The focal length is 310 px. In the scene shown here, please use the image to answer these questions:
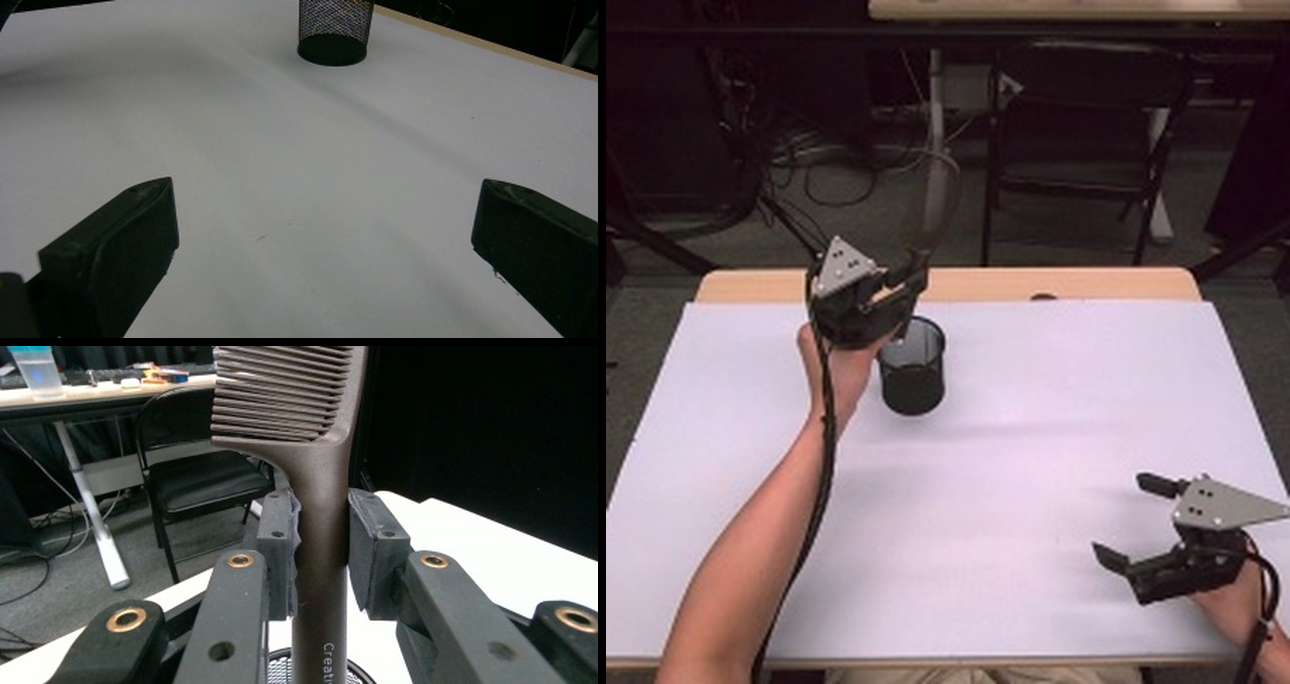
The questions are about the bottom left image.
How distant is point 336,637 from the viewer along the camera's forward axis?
0.355 ft

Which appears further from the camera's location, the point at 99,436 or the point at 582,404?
the point at 99,436

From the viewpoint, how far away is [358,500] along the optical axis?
4.00 inches

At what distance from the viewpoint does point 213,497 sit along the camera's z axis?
3.320ft

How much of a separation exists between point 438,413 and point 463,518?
33.36 inches

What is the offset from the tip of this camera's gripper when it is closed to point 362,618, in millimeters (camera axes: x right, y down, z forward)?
(57, 100, 203)

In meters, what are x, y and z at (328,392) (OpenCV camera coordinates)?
(0.010, -0.040, 0.101)

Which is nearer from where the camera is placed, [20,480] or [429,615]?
[429,615]

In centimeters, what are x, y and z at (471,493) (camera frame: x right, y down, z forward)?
(65.3, -8.4, 115.4)

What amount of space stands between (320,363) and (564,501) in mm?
1125

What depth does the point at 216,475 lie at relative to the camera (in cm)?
112.8

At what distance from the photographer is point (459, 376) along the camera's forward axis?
3.530 ft

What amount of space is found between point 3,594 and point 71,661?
160.7 centimetres

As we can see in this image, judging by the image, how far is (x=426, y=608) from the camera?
0.208 ft

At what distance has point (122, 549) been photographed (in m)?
1.422

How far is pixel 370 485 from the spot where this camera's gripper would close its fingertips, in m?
1.564

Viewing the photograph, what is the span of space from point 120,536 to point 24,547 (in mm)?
359

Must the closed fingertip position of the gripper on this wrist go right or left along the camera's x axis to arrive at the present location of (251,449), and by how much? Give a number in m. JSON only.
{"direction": "left", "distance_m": 0.025}

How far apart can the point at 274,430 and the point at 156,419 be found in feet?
2.821

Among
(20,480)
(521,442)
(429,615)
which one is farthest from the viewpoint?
(20,480)

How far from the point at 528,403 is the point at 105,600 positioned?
5.262 feet

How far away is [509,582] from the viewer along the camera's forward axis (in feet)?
1.195

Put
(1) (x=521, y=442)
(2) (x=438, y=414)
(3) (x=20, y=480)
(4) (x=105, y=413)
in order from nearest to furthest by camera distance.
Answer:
(4) (x=105, y=413)
(1) (x=521, y=442)
(2) (x=438, y=414)
(3) (x=20, y=480)

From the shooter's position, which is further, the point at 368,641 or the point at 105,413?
the point at 105,413

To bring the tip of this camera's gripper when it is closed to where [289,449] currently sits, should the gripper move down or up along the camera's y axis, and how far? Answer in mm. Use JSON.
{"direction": "up", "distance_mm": 29}

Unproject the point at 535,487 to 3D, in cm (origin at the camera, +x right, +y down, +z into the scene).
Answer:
(74.8, -8.8, 96.3)

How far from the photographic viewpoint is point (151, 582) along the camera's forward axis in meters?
1.249
